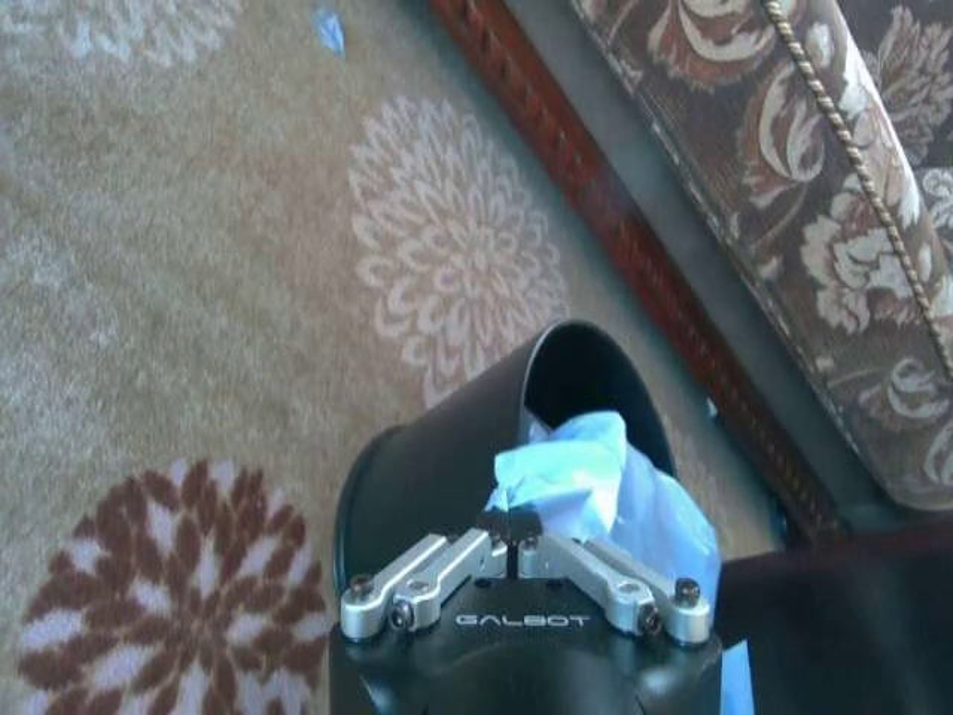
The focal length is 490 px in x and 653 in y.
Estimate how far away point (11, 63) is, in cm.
39.8
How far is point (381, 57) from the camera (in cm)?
71.8
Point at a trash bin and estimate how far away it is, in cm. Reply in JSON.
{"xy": [422, 480], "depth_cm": 40.3}
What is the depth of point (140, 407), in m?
0.40
